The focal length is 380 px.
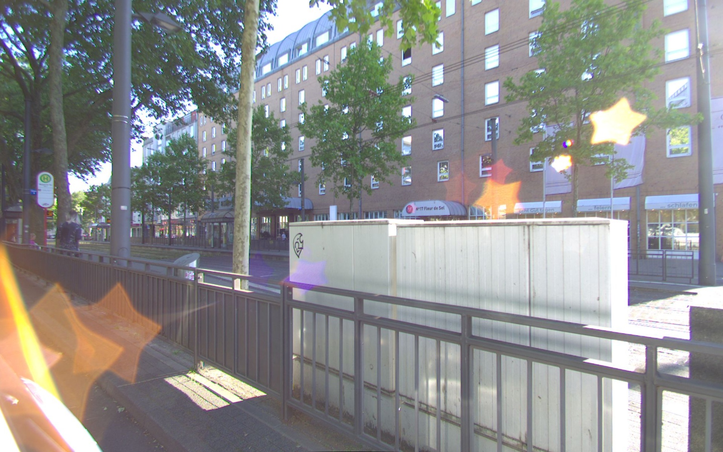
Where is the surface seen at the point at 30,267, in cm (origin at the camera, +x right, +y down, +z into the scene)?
(-962, 125, 1110)

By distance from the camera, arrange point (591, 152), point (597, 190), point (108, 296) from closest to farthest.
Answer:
point (108, 296) < point (591, 152) < point (597, 190)

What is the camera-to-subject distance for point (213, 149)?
62561mm

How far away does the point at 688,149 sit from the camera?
70.9 ft

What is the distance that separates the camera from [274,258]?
73.1ft

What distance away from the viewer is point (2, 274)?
13.0m

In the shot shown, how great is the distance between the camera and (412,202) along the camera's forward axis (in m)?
30.9

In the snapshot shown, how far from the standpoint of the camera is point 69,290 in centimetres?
747

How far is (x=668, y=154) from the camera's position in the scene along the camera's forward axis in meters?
22.2

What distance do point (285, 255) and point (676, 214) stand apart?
89.3 ft

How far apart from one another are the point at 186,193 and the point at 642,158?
37599 millimetres

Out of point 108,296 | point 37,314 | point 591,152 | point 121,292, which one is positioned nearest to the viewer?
point 121,292

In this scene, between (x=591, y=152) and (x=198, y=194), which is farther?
(x=198, y=194)

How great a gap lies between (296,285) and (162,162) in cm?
3391

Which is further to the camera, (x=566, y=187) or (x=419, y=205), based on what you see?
(x=419, y=205)

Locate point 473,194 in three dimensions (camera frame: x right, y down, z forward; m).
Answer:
(9.47, -2.37, 30.33)

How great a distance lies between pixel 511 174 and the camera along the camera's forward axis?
92.6 feet

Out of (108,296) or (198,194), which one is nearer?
(108,296)

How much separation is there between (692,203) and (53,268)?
2879cm

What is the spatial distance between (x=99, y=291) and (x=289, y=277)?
8184mm

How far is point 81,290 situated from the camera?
270 inches

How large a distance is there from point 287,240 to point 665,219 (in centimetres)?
2714

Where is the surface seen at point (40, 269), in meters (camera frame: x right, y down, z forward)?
(-8.30, 1.14, 9.88)
